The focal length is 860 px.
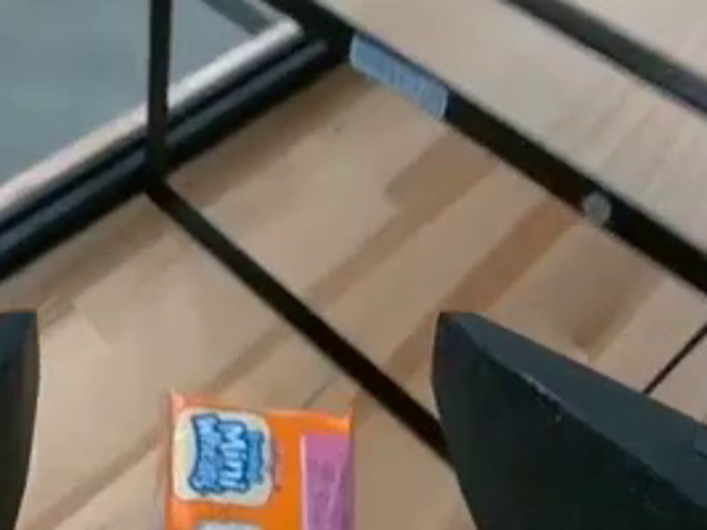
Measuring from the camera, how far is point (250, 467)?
0.18m

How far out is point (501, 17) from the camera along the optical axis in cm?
25.5

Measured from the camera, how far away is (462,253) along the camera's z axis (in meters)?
0.40

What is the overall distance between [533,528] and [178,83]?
1.192ft

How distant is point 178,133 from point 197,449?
0.22 metres

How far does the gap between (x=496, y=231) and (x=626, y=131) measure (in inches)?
6.89

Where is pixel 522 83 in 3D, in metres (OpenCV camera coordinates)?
(0.044, -0.049, 0.239)

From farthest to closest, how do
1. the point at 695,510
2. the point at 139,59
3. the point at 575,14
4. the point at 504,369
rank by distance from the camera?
the point at 139,59, the point at 575,14, the point at 504,369, the point at 695,510

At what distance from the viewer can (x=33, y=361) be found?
0.10m

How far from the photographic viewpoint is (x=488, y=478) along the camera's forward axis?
98mm

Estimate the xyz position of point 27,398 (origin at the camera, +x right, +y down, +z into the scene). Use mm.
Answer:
(-37, 15, 93)

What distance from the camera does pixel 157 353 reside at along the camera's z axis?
335mm

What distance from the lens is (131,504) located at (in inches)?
11.74

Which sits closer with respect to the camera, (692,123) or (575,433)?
(575,433)

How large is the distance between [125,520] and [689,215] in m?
0.20

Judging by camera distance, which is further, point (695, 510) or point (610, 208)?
point (610, 208)

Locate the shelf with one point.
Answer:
(594,1)

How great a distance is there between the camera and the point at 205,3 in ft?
5.88
